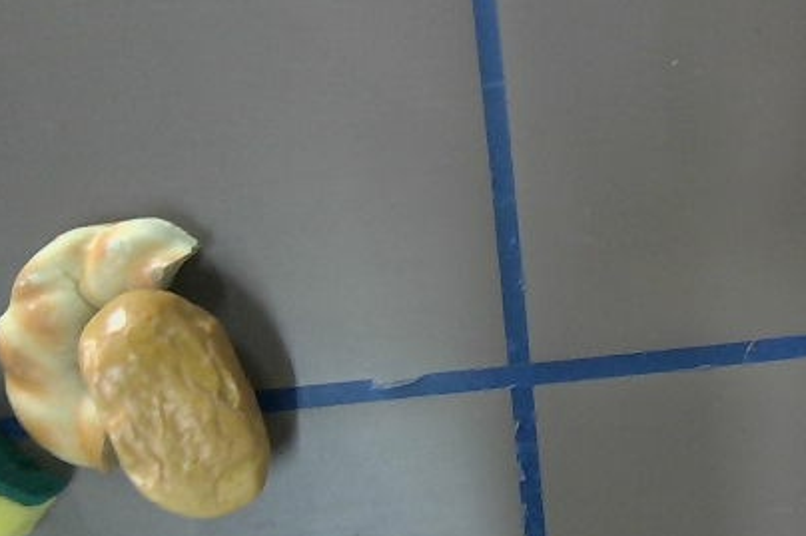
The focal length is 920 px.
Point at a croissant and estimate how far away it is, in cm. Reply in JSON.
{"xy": [92, 264], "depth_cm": 35.8}
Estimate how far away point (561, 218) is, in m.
0.39
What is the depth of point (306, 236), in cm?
38.3
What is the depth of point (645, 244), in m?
0.39
